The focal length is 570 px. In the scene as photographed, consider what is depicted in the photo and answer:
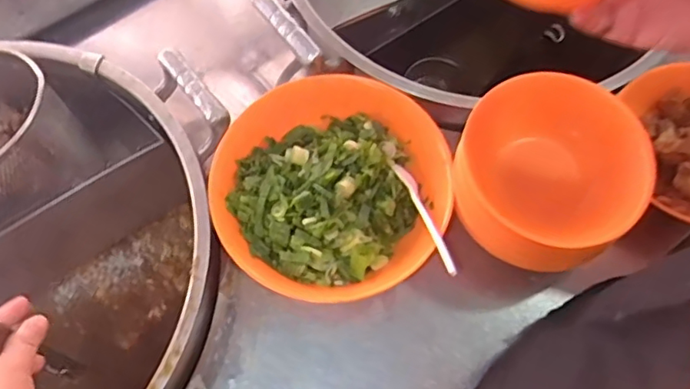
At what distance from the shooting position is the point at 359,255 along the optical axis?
0.51 metres

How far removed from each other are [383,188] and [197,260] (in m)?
0.18

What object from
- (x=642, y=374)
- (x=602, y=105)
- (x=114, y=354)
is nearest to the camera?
(x=642, y=374)

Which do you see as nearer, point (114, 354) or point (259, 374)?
point (259, 374)

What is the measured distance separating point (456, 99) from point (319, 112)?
139 millimetres

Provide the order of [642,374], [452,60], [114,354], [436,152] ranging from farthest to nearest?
[452,60] > [114,354] > [436,152] > [642,374]

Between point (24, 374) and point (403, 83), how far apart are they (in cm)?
40.6

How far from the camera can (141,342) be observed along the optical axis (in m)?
0.63

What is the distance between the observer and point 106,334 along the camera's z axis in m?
0.63

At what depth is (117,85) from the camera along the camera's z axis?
581 mm

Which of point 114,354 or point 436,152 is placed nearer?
point 436,152

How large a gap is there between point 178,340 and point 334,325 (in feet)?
0.47

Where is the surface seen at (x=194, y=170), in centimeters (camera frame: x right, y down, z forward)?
(-14.2, -2.3, 53.5)

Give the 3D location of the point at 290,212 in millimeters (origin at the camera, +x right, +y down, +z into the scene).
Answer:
(-49, 16, 510)

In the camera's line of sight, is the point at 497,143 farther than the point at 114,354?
No

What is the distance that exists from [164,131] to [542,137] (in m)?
0.36

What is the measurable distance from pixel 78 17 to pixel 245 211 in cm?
35.1

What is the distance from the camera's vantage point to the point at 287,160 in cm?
54.8

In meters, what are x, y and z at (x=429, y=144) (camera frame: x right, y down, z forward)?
(0.081, -0.047, 0.545)

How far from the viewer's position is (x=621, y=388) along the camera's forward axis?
0.986ft

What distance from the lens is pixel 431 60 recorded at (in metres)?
0.93

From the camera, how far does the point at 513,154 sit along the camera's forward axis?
0.51 m

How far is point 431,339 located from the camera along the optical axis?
52.7 cm
